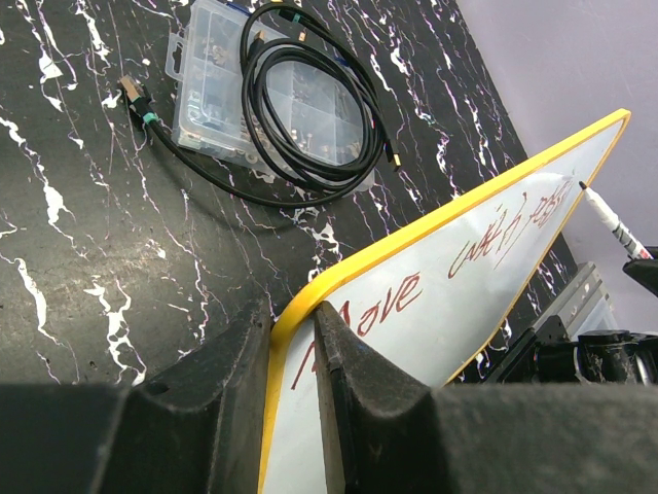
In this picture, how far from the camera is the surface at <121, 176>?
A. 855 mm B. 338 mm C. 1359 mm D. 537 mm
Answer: B
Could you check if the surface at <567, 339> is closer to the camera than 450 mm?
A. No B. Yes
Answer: A
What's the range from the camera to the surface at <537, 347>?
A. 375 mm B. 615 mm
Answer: B
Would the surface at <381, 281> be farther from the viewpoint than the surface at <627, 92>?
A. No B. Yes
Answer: A
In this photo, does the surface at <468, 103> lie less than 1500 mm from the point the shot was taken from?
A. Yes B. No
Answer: A
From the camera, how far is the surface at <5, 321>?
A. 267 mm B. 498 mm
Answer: A
